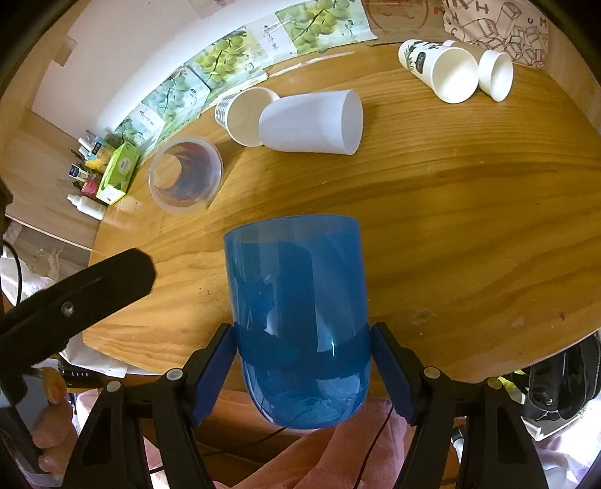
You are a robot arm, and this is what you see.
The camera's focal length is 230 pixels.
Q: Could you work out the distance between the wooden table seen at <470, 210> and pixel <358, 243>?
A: 11.9 centimeters
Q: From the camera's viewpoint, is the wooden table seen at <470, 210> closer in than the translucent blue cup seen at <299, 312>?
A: No
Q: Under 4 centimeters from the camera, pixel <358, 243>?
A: No
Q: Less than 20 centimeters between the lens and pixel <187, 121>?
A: No
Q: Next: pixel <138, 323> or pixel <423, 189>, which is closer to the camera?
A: Pixel <423, 189>
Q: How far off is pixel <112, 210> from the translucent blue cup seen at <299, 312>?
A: 59.9 centimeters
